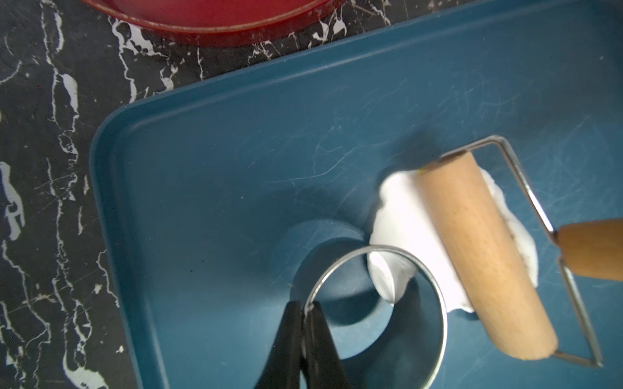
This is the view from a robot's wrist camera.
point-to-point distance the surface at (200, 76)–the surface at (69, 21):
102 mm.
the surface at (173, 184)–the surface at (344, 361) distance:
155 mm.
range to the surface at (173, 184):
148 mm.
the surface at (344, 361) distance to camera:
137 mm.
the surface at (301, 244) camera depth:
146 mm.
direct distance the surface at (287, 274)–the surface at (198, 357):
79 mm.
